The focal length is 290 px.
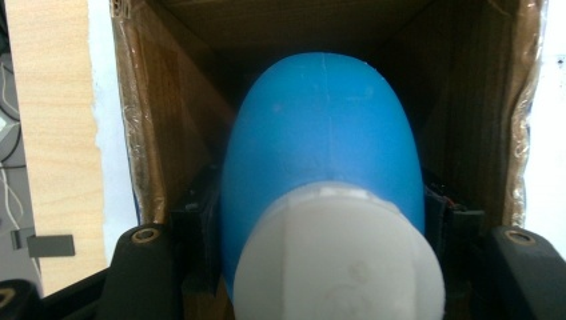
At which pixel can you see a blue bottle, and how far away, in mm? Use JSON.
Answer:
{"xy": [321, 140], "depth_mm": 65}

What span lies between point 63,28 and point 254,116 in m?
0.28

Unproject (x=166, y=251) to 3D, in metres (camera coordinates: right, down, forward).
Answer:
(-0.025, 0.020, 0.062)

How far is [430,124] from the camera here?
91 millimetres

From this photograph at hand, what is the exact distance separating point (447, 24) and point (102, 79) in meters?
0.26

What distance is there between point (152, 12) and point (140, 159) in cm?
4.2

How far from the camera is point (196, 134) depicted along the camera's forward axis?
0.09 metres

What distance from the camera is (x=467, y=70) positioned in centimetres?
8.6

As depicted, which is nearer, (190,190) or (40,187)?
(190,190)

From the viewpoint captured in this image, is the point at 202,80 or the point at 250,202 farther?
the point at 202,80

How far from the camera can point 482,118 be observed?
0.266 feet

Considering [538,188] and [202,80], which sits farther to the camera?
[538,188]

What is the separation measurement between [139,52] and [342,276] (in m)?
0.07

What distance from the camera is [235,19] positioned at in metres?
0.09

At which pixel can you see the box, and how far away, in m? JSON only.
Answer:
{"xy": [167, 134], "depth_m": 0.088}

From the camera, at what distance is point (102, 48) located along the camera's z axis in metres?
0.24

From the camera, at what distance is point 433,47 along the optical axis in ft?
0.28

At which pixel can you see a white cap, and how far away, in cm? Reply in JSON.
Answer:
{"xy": [337, 256], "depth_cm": 5.2}

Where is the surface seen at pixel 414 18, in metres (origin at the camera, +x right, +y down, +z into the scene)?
(0.044, -0.047, 0.096)

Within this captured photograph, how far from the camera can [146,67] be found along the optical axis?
0.08 m
